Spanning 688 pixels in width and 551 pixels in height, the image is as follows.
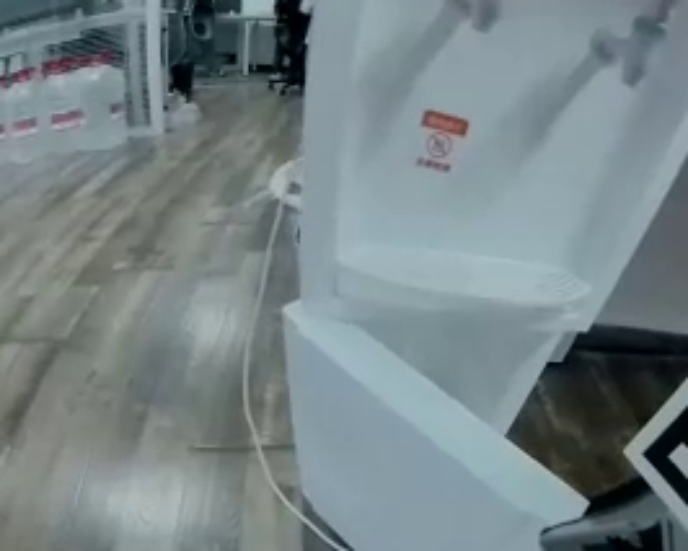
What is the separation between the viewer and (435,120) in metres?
0.289

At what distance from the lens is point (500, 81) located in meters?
0.270

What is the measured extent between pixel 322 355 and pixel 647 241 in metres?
0.787

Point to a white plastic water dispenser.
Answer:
(505,148)

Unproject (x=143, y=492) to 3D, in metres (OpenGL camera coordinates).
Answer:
(-0.356, -0.331, -0.583)

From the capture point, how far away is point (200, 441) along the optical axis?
674 millimetres

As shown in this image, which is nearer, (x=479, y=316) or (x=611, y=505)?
(x=611, y=505)

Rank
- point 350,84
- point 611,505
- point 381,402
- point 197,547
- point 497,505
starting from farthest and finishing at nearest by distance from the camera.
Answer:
point 197,547
point 381,402
point 350,84
point 497,505
point 611,505

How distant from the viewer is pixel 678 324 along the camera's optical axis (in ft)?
2.756

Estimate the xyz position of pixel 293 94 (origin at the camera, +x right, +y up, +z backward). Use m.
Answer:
(-0.530, 1.776, -4.045)

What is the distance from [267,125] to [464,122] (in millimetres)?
2713

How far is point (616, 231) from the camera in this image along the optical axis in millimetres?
307

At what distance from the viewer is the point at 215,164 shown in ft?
6.596

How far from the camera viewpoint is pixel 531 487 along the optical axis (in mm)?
209

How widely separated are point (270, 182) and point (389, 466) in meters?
1.619

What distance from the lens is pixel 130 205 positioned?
1592 millimetres

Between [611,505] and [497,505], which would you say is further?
[497,505]

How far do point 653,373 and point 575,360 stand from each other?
267 millimetres
